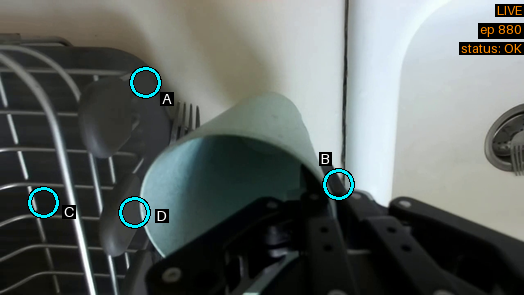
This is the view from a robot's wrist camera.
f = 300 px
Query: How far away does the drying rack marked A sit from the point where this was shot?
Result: 9.4 in.
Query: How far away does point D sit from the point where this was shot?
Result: I'd say 7.5 in.
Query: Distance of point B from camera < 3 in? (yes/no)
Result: no
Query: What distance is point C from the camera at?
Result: Roughly 9.8 in.
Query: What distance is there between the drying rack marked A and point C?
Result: 5.2 in or so.
